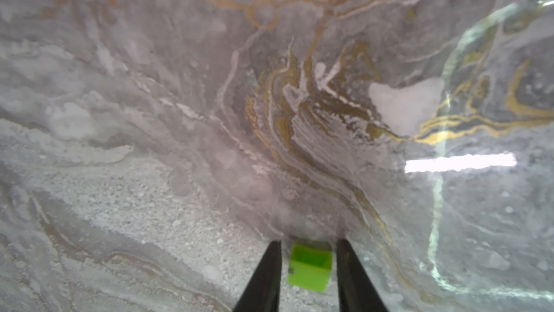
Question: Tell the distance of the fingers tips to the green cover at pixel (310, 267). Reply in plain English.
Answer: It measures 0.6 centimetres.

